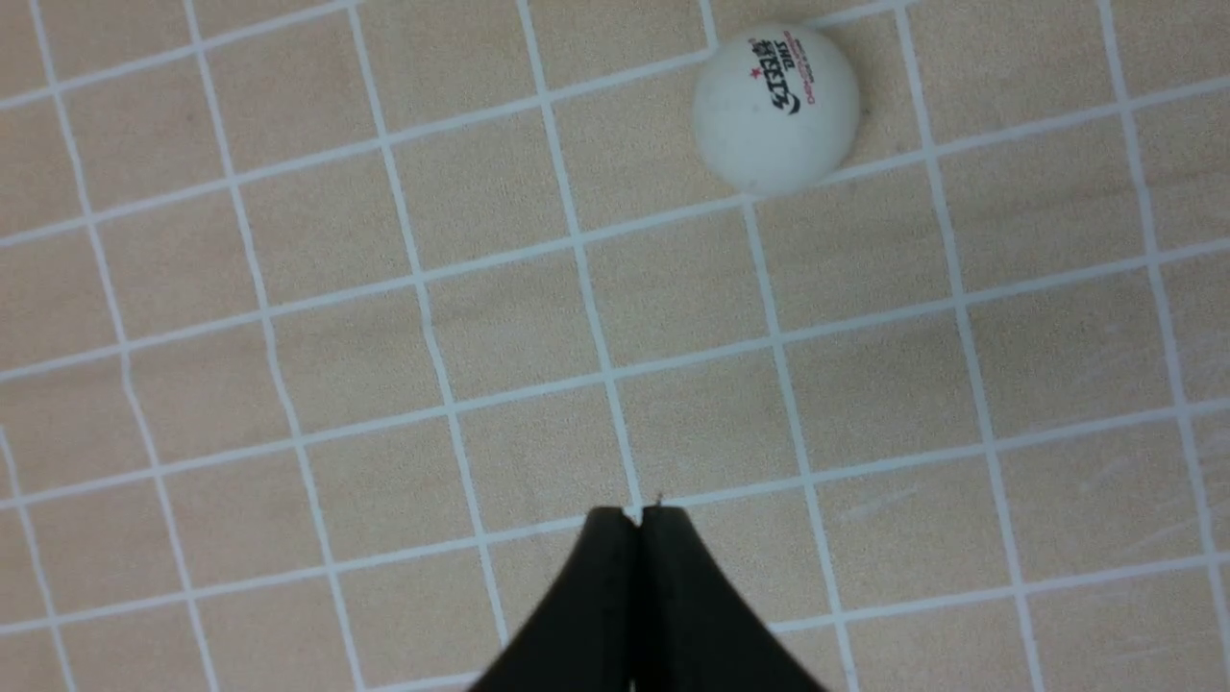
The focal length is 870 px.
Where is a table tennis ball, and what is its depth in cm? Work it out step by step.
Location: (774, 107)
Edge pixels: (693, 109), (859, 109)
Size in pixels = 859 − 693 = 166 px
Real size ≈ 3.8 cm
Depth = focal length × real size ÷ size in pixels = 870 × 3.8 ÷ 166 = 19.9 cm
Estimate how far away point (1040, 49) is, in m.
0.219
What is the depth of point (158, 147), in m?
0.254
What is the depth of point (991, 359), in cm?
22.8
